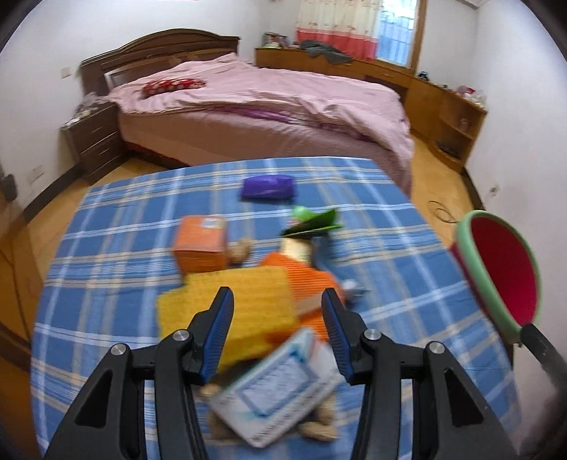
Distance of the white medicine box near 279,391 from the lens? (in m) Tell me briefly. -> Its depth is about 0.118m.
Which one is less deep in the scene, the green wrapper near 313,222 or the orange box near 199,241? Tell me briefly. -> The orange box sits closer.
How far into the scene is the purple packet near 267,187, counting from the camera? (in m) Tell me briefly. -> Somewhere near 0.289m.
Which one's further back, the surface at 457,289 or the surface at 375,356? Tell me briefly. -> That would be the surface at 457,289.
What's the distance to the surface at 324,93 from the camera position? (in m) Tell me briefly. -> It's about 1.082m away.
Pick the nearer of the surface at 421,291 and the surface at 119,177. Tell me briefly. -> The surface at 421,291 is closer to the camera.
